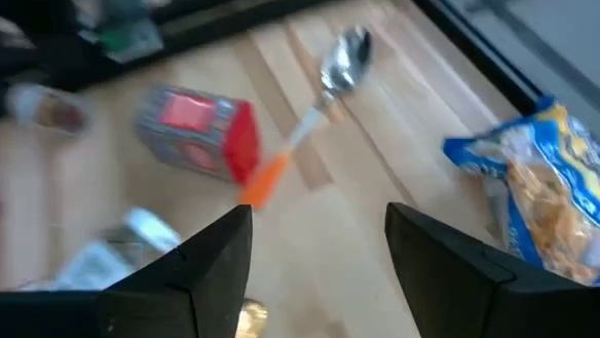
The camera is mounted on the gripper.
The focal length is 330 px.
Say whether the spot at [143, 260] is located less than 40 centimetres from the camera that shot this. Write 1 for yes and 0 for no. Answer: 1
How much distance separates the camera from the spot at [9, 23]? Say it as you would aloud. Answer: Twenty-eight centimetres
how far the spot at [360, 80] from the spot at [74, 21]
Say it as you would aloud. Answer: Twenty-seven centimetres
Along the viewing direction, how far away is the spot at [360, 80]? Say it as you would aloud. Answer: Thirty-three centimetres
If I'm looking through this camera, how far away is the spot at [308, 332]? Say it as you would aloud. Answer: Twenty-three centimetres
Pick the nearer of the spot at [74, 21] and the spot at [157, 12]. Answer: The spot at [74, 21]
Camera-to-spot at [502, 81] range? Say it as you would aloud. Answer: Thirty-one centimetres
